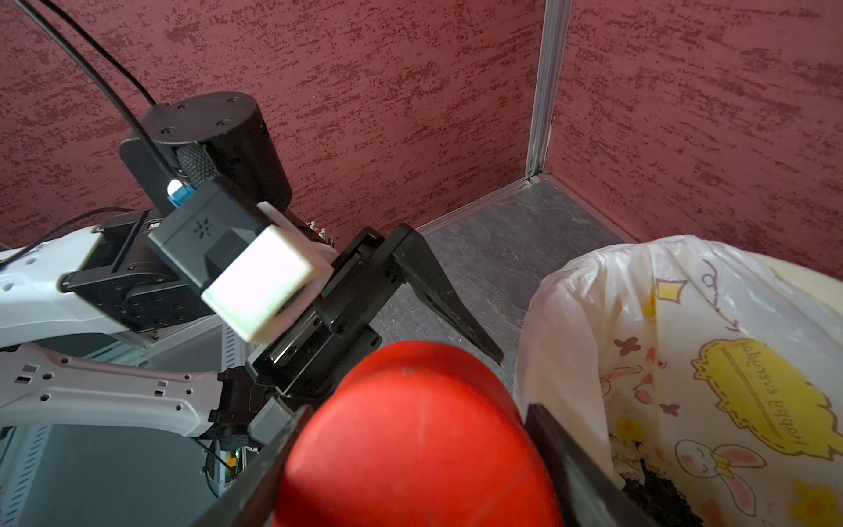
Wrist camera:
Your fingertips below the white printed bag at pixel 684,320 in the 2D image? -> yep
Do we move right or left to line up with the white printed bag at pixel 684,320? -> right
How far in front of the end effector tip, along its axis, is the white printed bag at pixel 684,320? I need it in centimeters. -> 13.4 cm
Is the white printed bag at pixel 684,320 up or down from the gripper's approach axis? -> down
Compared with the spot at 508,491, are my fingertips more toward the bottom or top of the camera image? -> top
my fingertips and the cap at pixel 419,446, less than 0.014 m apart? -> nope
